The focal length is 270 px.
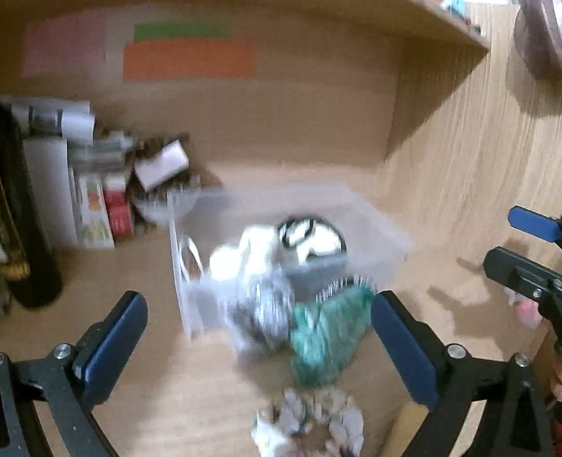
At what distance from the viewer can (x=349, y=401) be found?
0.622 ft

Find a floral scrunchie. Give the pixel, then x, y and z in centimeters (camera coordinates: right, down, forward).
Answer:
(309, 440), at (2.7, 17.3, 17.4)

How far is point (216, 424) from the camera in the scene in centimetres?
17.5

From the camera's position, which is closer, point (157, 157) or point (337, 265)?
point (337, 265)

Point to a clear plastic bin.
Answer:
[371, 214]

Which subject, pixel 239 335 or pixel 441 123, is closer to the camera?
pixel 239 335

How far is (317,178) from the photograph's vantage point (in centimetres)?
55.9

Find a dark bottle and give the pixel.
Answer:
[3, 196]

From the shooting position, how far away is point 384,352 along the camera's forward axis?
0.839ft

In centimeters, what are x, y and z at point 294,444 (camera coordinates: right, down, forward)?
(1.3, 15.4, 15.0)

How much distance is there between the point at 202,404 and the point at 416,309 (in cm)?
27.4

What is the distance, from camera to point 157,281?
0.300 metres

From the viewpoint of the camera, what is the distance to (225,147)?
0.447 metres

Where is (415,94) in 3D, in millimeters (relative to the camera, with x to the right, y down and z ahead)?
(285, -273, 468)

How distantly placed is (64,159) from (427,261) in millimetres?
530

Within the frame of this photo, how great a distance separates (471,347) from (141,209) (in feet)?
1.587

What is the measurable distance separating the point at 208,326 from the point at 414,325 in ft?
0.684

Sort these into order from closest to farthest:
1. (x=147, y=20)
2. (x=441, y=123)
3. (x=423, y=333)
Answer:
(x=423, y=333)
(x=147, y=20)
(x=441, y=123)

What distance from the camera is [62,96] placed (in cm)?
28.0

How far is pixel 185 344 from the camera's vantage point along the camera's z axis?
0.777 ft
